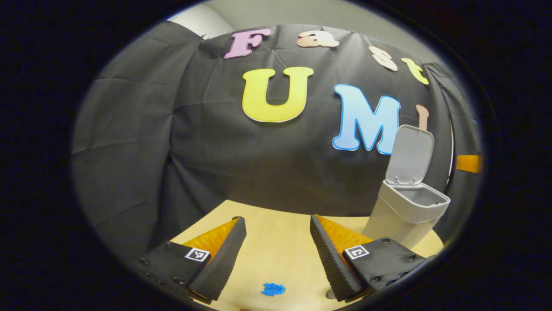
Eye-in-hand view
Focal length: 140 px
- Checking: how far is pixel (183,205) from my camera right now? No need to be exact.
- It's about 75 centimetres away.
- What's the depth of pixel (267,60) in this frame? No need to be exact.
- Looks like 57 centimetres.
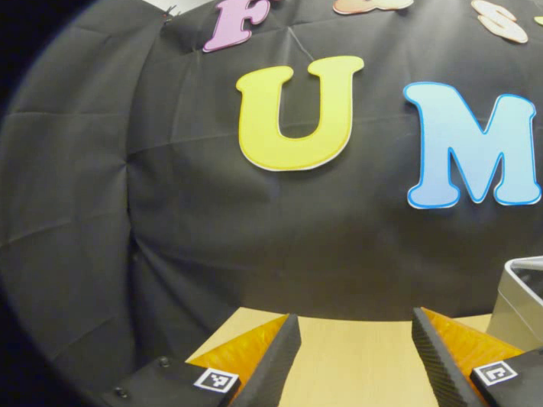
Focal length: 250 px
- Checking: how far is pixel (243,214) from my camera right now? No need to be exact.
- It's about 66 centimetres away.
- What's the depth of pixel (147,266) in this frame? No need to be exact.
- Looks like 85 centimetres.
